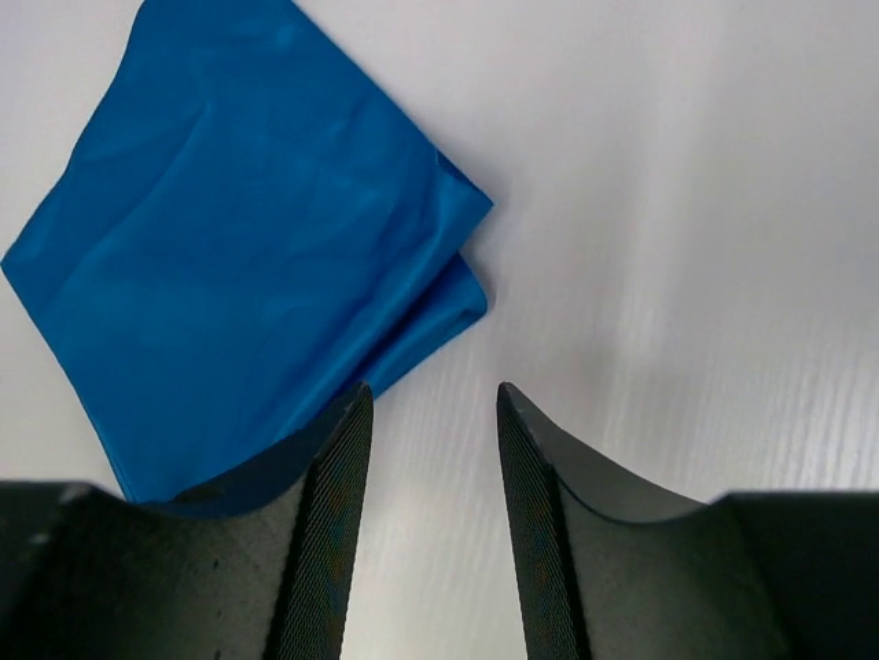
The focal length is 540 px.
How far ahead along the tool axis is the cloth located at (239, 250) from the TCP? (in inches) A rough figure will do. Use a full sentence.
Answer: The gripper's remaining advance to be level with the cloth located at (239, 250) is 5 in.
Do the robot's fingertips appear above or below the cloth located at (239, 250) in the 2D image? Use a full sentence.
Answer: The robot's fingertips appear below the cloth located at (239, 250) in the 2D image.
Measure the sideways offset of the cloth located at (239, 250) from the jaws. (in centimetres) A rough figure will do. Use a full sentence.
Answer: I need to move sideways to line up with the cloth located at (239, 250), and the move is 10 cm to the left.
